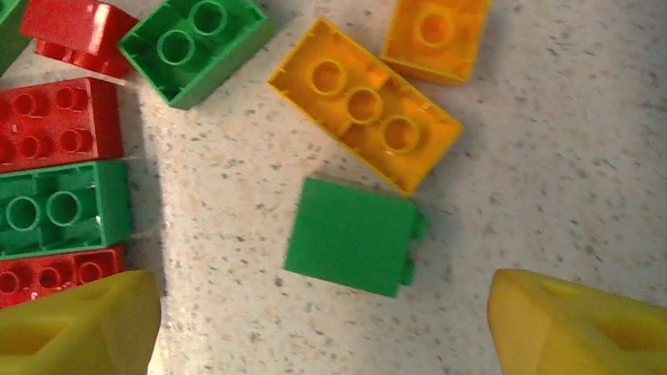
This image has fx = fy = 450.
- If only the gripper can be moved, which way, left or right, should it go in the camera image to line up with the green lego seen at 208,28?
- left
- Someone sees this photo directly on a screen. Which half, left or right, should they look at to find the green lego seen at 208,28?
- left
